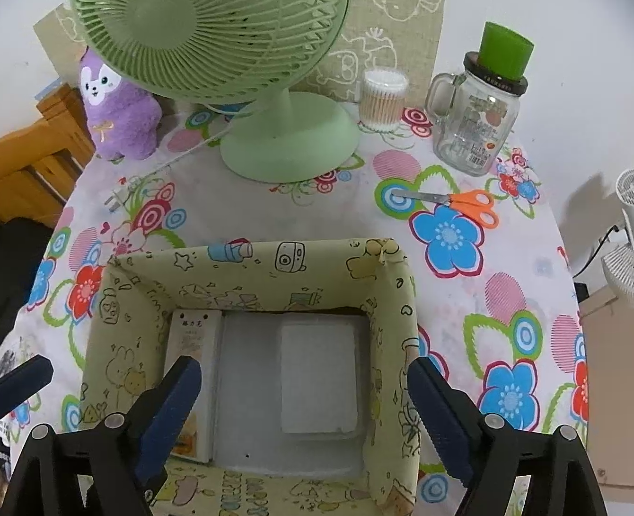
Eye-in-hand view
> Depth of the spot at pixel (228, 62) from the viewer? Give it in mm. Tell me briefly.
That's 156mm.
> Distance of the spot at pixel (109, 387) relative to the spot at pixel (96, 408)? Give it in mm. Tell me briefly.
approx 19mm
> For the spot at pixel (109, 387) and the spot at pixel (400, 38), which is farther from the camera? Tell me briefly.
The spot at pixel (400, 38), it's more distant.
> What's the range from the camera to the spot at pixel (126, 449)? Give it in mm. Tell me briefly.
The camera is 55mm from the spot at pixel (126, 449).
> how far past the spot at pixel (96, 408) is the spot at pixel (395, 53), depth-wise
Give it in mm. Tell me briefly.
Depth difference is 191mm.
> Could you estimate how far the spot at pixel (509, 123) is from the camera? Give it in mm. Tell me briefly.
Approximately 237mm.
> Calculate the distance from the spot at pixel (400, 38) to the spot at pixel (509, 123). Give it in mm. Tell me briefly.
Somewhere around 182mm.
> How far is the spot at pixel (228, 62) from the spot at pixel (395, 53)? Give it in mm. Tell me briefly.
roughly 274mm
